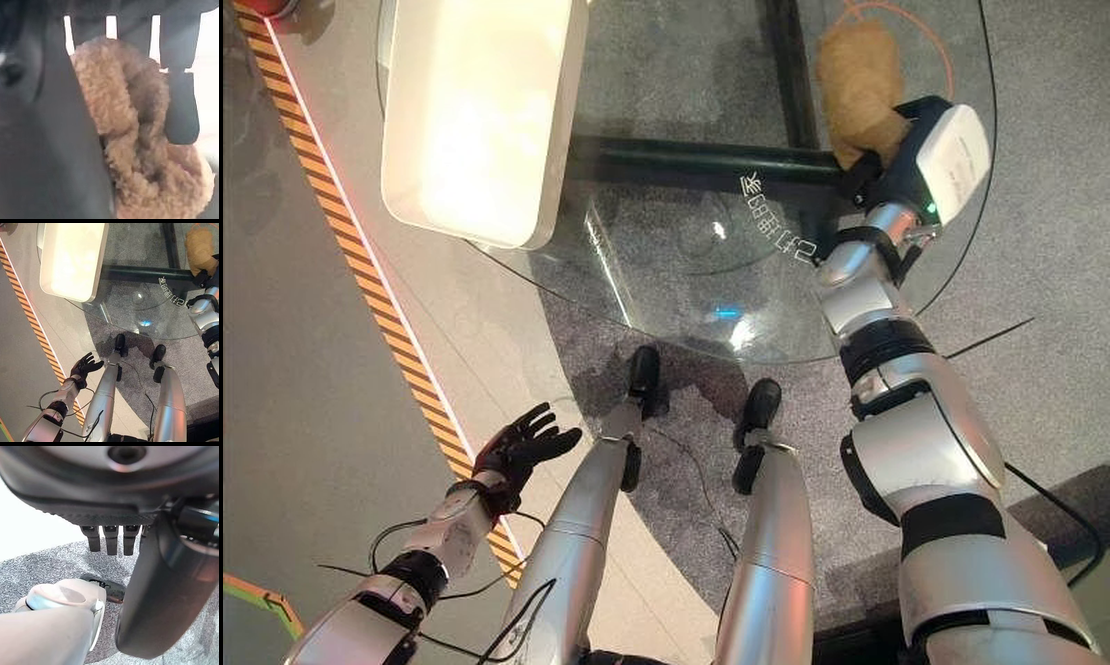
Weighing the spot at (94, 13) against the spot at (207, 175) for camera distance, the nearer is the spot at (94, 13).
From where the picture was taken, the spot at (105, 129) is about 88 mm away.
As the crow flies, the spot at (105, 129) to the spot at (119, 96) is 11 mm.
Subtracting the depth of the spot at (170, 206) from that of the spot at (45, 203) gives -28 mm.
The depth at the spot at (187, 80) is 103 mm.
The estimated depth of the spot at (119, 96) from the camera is 89 mm.
